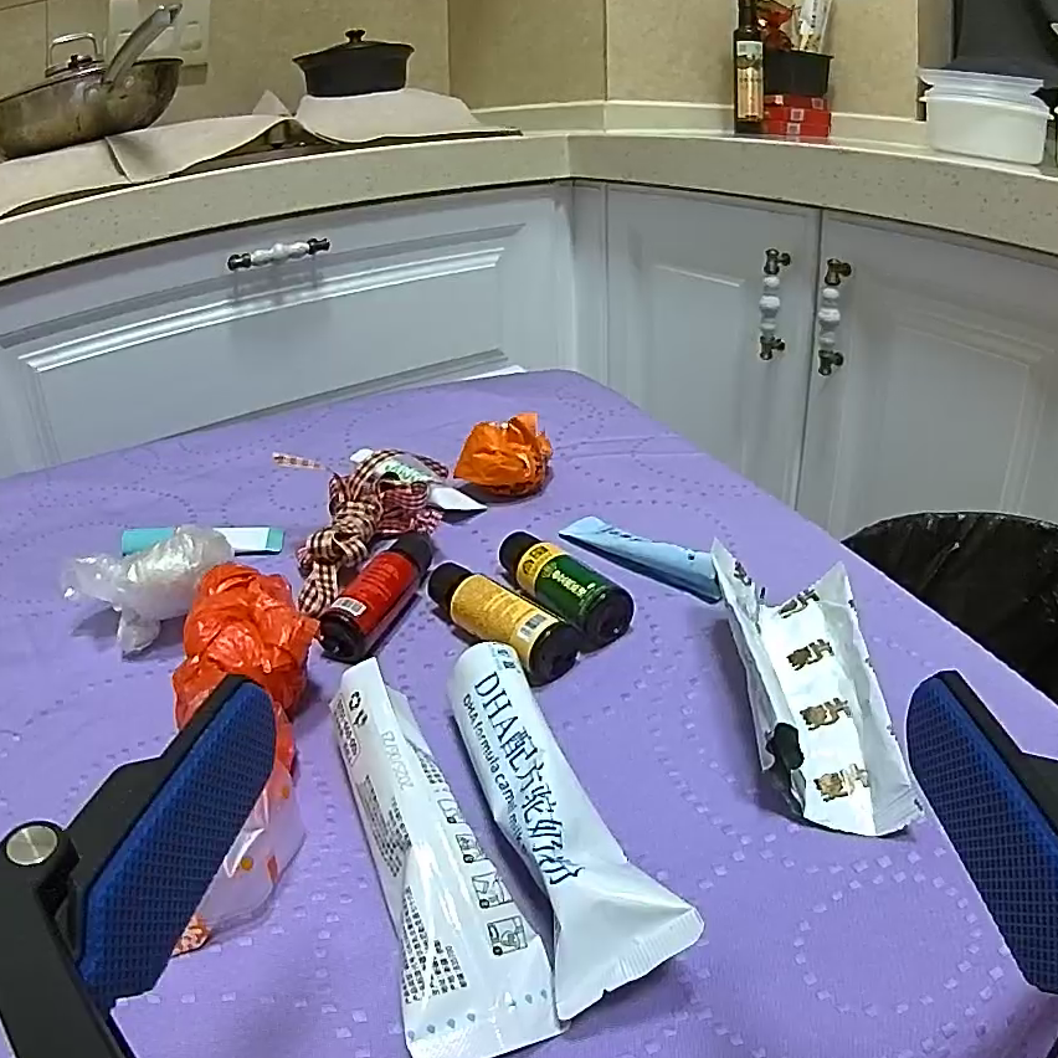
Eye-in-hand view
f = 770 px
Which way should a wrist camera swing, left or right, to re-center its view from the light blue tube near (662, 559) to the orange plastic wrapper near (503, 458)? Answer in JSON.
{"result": "left"}
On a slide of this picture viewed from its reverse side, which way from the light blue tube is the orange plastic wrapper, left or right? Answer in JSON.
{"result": "right"}
